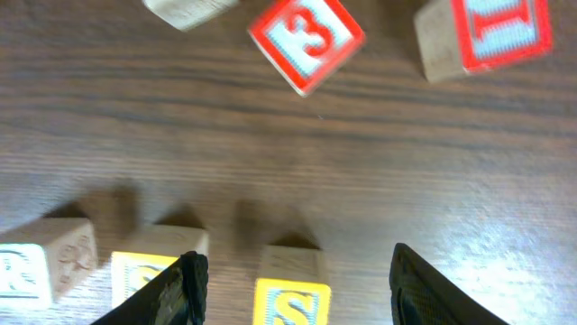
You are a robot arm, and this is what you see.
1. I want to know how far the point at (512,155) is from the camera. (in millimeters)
The camera is 137 mm from the point at (512,155).
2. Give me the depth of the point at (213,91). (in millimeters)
Its depth is about 137 mm.
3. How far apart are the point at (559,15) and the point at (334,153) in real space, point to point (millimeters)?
Close to 113 mm.
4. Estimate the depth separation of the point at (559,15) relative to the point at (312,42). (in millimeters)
The point at (559,15) sits 23 mm further back.
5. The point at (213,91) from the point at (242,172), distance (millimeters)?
Around 41 mm.
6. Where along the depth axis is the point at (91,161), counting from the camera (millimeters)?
Roughly 145 mm.
